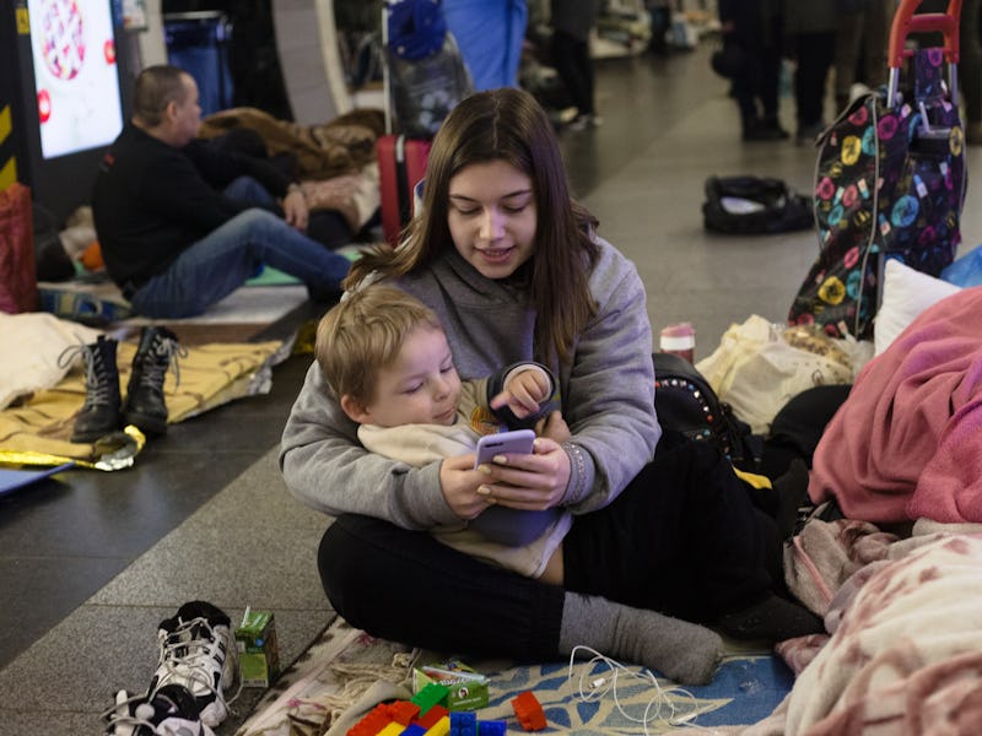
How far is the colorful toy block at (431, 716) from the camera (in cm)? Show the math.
Opposite edges: (413, 720), (448, 720)
Actual size ≈ 5.4 cm
Apparent size = 448 − 413 = 35 px
Focal length ≈ 1340 px
Distance = focal length × actual size / apparent size = 1340 × 5.4 / 35 = 206.7 cm
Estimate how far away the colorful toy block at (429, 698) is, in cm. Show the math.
Opposite edges: (411, 702), (449, 690)
Actual size ≈ 6.2 cm
Apparent size = √((449 − 411)² + (702 − 690)²) = 40 px
Distance = focal length × actual size / apparent size = 1340 × 6.2 / 40 = 207.7 cm
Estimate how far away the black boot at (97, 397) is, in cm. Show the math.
Opposite edges: (105, 335), (92, 443)
Actual size ≈ 31.6 cm
Apparent size = √((105 − 92)² + (443 − 335)²) = 109 px
Distance = focal length × actual size / apparent size = 1340 × 31.6 / 109 = 388.5 cm
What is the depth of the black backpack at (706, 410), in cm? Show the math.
Opposite edges: (653, 354), (760, 472)
Actual size ≈ 35.5 cm
Apparent size = √((760 − 653)² + (472 − 354)²) = 159 px
Distance = focal length × actual size / apparent size = 1340 × 35.5 / 159 = 299.2 cm
